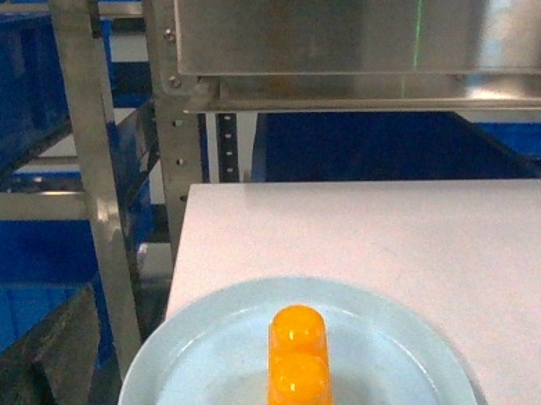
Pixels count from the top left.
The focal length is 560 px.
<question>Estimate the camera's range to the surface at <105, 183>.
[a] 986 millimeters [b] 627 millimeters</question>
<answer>[b]</answer>
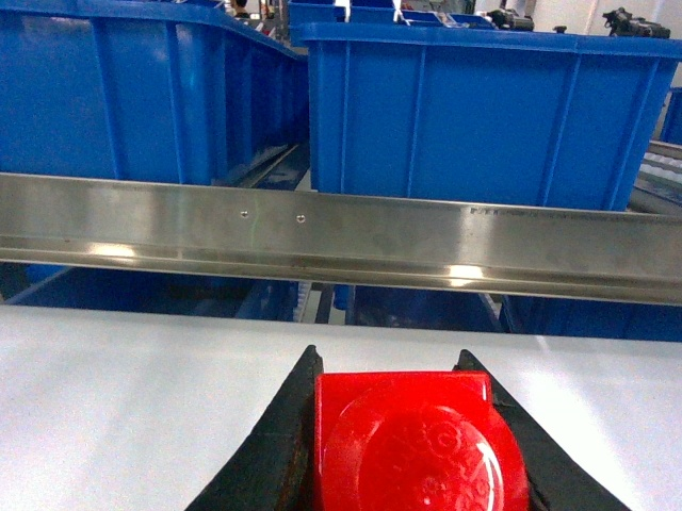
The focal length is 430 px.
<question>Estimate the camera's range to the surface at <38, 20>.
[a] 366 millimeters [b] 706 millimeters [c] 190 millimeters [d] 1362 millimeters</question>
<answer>[a]</answer>
